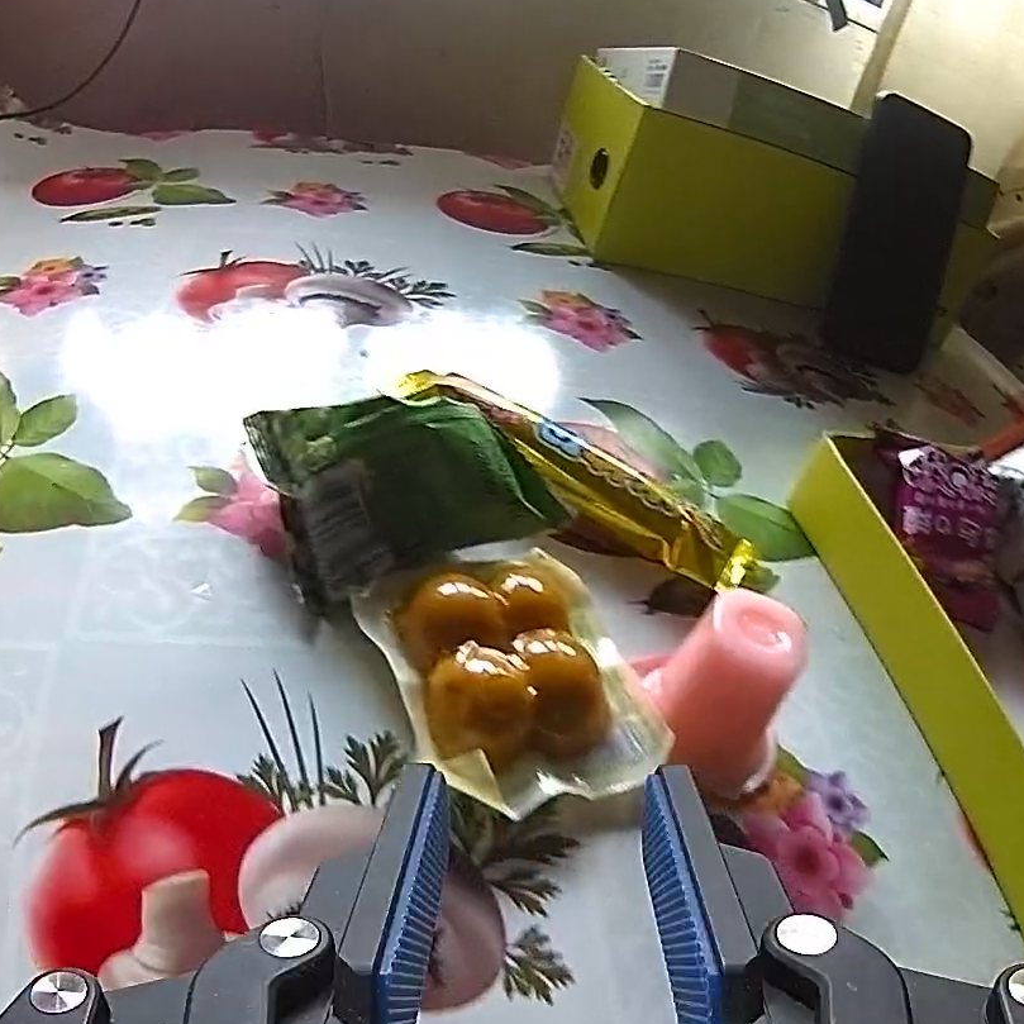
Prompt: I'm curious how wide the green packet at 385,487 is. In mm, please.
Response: 62 millimetres

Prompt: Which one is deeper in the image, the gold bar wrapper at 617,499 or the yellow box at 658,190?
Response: The yellow box

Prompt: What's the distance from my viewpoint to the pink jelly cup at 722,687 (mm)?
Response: 176 millimetres

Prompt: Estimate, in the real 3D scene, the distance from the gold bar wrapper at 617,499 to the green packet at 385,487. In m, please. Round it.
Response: 0.07 metres

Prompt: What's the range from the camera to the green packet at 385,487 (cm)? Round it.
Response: 20 centimetres

